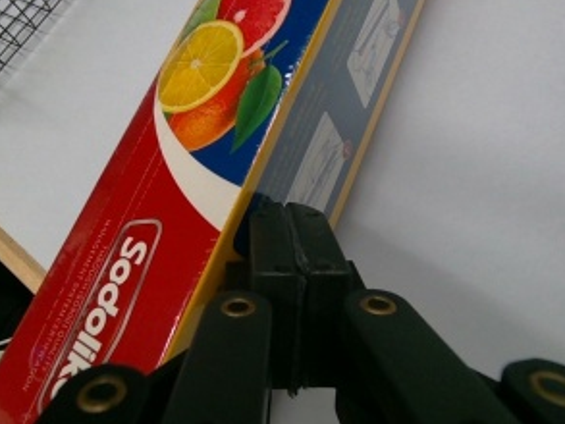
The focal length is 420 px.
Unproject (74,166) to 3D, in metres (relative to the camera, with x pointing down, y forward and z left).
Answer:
(-0.021, 0.184, 0.095)

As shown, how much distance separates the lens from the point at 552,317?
13.8 cm

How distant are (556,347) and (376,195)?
0.07m

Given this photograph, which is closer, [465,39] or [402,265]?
[402,265]

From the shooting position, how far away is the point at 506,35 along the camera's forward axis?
171mm

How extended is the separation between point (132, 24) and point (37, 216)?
0.11 m

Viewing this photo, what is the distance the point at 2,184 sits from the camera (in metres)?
0.19

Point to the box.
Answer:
[226,101]

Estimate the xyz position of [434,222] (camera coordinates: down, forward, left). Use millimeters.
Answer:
(4, 153, -53)

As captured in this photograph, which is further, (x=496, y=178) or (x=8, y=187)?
(x=8, y=187)

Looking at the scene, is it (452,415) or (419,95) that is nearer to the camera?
(452,415)

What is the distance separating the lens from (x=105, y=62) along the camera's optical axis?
0.20 metres

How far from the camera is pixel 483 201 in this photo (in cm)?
15.3

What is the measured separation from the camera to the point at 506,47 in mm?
170

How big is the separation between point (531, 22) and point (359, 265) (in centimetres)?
11.8

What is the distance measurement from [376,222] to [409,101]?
0.172 ft

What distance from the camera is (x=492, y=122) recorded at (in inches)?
6.38

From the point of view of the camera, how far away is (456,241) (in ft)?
0.49
